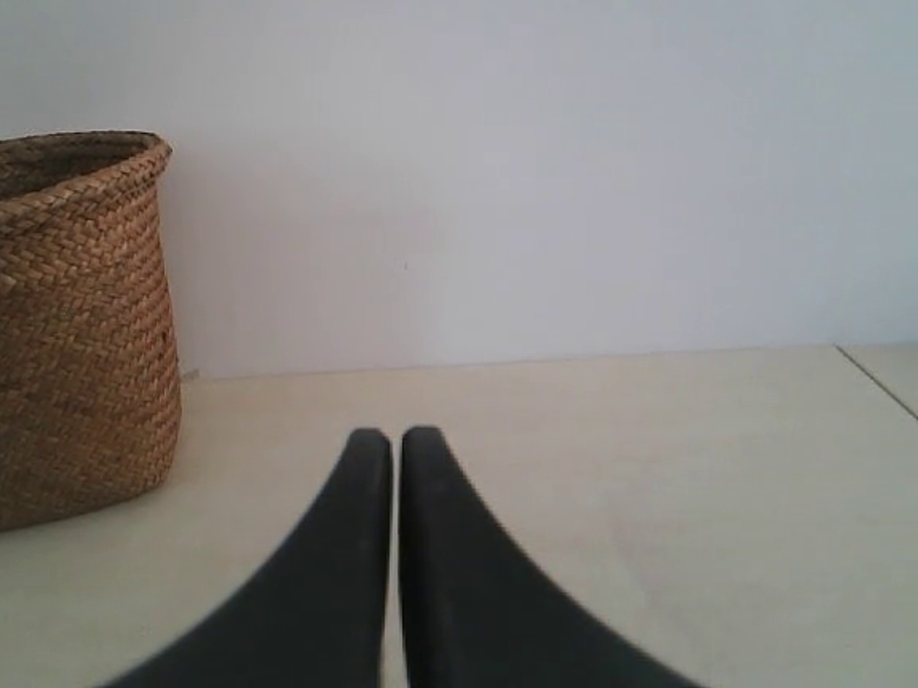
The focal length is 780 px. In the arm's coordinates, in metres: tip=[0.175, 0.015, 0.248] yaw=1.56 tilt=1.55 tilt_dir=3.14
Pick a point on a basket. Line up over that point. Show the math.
Basket: at (32, 328)
Spot straight below the gripper: below the image
Error right in the image: about -0.232 m
Error up in the image: about 0.333 m
Image right, in the arm's axes = (cos(yaw), sin(yaw)) = (cos(1.56), sin(1.56)) = (0.011, 1.000)
Image up, in the arm's axes = (-sin(yaw), cos(yaw)) = (-1.000, 0.011)
Move = error right * image right + error up * image up = -0.232 * (0.011, 1.000) + 0.333 * (-1.000, 0.011) = (-0.336, -0.228) m
Goal = tip + move = (0.175, 0.015) + (-0.336, -0.228) = (-0.161, -0.213) m
Length of the move = sqrt((-0.336)^2 + (-0.228)^2) = 0.406 m
Lined up to begin with (within 0.02 m)? 0.406 >= 0.02, so no
